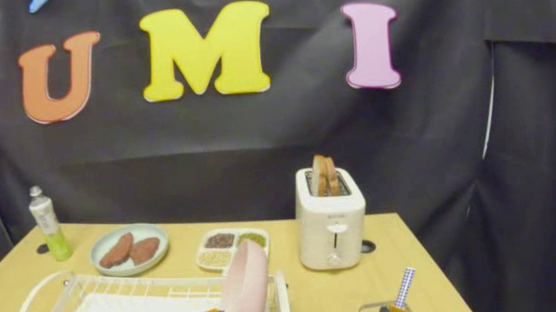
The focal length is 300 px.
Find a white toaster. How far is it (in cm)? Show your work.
Position in the image: (327, 213)
Endpoints: (297, 219), (363, 217)
Size in the image = √((363 − 297)² + (219 − 217)²) = 66 px
Real size ≈ 12.7 cm
Depth = focal length × real size / size in the image = 300 × 12.7 / 66 = 57.7 cm
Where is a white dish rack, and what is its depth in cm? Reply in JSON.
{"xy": [108, 310], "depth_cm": 43.3}
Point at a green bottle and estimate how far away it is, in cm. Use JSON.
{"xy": [50, 220], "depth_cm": 51.7}
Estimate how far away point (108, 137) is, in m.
0.720
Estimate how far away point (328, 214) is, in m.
0.560
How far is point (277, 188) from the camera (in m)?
0.894
